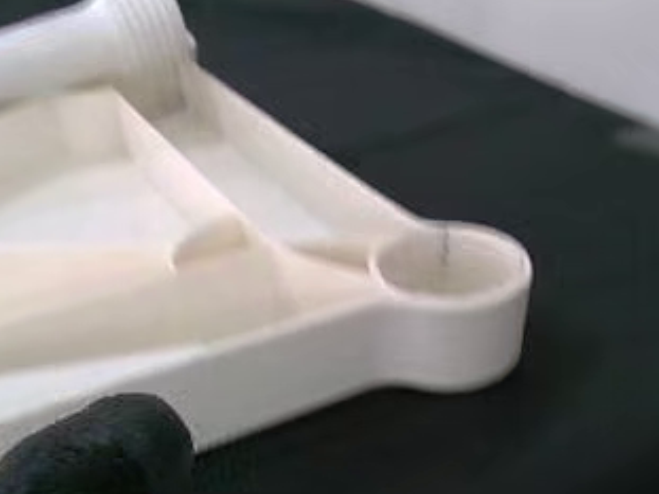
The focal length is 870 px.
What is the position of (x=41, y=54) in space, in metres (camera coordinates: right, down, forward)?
(-0.139, -0.093, 0.442)

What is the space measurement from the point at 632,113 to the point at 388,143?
0.535 ft

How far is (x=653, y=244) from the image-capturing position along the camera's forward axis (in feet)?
1.16

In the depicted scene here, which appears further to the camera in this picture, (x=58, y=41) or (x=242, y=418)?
(x=58, y=41)

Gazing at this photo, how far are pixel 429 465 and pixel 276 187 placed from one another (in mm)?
186

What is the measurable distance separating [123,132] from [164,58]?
46 mm

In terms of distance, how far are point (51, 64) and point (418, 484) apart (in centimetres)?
30.4

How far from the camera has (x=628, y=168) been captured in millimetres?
425

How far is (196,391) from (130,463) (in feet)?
0.50

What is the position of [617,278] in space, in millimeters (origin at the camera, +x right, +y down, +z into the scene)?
(113, 12, 331)

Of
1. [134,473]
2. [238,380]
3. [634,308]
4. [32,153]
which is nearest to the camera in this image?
[134,473]

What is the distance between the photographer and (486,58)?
601mm

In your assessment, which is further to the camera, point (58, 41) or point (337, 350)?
point (58, 41)

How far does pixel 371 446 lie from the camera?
0.828 feet

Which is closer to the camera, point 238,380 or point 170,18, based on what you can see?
point 238,380

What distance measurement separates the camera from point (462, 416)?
26.1cm

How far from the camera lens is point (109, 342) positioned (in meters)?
0.26

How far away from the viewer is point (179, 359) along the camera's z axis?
234 millimetres

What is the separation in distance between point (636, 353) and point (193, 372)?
15.0 cm

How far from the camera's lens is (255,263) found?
0.925 feet

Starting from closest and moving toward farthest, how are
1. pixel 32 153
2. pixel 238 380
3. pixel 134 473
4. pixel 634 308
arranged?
1. pixel 134 473
2. pixel 238 380
3. pixel 634 308
4. pixel 32 153

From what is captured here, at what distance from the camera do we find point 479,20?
643mm

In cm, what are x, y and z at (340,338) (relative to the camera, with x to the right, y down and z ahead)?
(0.3, 2.6, 24.9)
